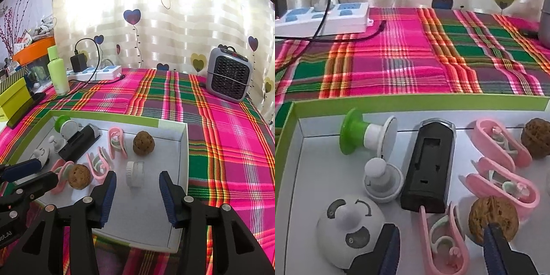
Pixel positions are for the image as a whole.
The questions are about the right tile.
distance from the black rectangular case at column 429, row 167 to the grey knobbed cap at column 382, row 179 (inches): 1.1
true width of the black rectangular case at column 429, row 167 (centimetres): 2.6
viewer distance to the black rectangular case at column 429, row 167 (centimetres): 16.1
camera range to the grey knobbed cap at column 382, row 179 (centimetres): 15.2
